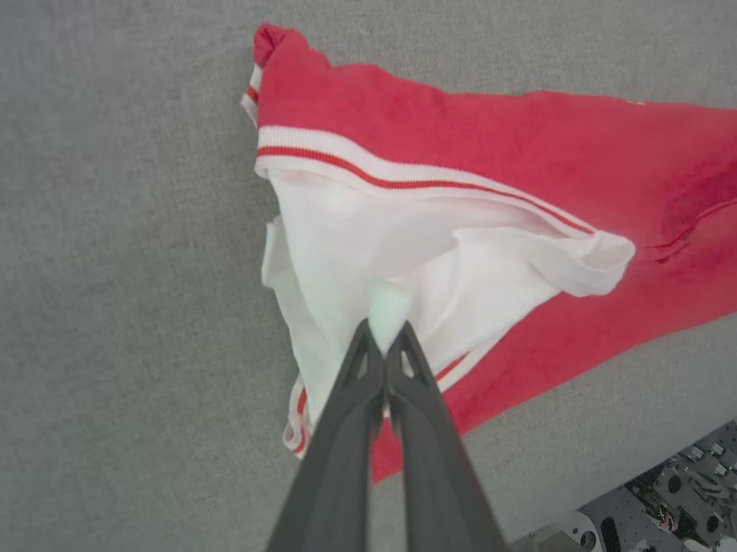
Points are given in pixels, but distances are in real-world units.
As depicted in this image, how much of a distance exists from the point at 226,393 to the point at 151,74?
145 mm

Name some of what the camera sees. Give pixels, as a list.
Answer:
- white sleeve (393, 254)

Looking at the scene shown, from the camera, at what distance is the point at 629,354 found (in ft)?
0.73

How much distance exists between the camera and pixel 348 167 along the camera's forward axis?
15.3 cm

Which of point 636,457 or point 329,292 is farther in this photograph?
point 636,457

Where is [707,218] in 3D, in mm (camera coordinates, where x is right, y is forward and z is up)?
(202, 208, 34)

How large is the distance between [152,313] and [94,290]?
2.4cm

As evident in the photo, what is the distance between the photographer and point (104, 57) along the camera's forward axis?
0.16 metres

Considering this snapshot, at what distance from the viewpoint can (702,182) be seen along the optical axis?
21.3cm

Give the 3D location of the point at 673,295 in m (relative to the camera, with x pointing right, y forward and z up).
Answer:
(0.185, 0.217, -0.012)

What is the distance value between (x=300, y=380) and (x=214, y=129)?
0.387 feet

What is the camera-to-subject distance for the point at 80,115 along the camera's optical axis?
16.1 centimetres

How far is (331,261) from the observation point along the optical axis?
14.8 cm

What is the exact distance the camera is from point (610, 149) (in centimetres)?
20.1

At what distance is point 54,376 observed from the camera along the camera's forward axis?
157 millimetres

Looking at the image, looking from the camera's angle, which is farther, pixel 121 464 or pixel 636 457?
pixel 636 457

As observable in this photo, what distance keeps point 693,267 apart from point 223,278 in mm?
268
